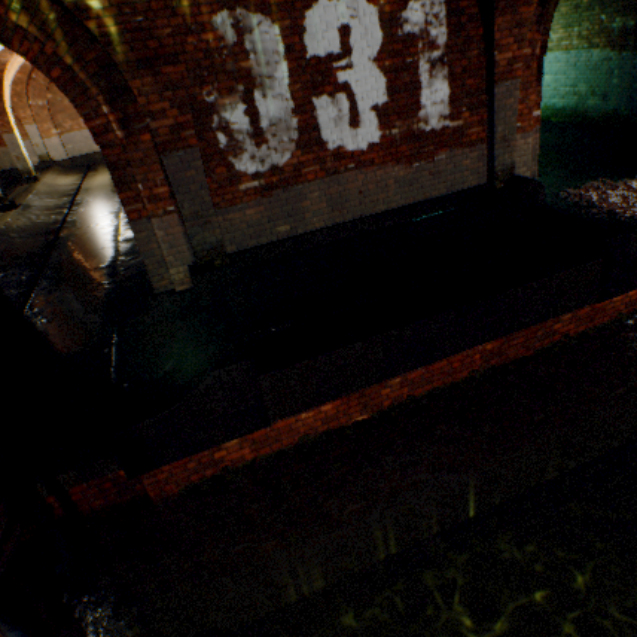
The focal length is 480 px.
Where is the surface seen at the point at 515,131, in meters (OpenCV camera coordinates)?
(3.22, -3.04, 7.64)

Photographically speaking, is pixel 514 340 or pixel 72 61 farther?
pixel 514 340

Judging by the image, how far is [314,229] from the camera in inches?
292

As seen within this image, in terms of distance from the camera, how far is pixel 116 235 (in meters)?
12.3

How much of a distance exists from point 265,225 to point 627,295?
18.5ft

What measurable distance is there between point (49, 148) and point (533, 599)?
25.4 m

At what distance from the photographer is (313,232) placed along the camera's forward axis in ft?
24.1

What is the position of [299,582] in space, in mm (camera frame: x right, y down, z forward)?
(-274, 4078, 7329)

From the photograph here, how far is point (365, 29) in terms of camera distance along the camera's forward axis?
6457 mm

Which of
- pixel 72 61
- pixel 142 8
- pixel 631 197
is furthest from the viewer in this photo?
pixel 631 197

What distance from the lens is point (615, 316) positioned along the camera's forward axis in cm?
722

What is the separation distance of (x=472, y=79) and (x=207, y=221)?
4.57 metres

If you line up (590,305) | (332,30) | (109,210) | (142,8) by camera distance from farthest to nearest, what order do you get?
(109,210)
(590,305)
(332,30)
(142,8)

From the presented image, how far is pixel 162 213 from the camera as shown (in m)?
6.51

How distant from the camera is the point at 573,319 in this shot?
22.8ft

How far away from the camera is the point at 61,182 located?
1981 centimetres

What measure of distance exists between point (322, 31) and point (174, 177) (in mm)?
2727

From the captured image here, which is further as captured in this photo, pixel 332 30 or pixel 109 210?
pixel 109 210

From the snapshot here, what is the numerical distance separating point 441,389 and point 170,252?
423 cm

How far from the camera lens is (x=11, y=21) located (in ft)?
17.4

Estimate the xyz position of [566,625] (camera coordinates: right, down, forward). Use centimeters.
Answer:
(381, 472, 710)

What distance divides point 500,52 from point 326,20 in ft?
8.78

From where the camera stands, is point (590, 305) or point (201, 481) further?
point (590, 305)
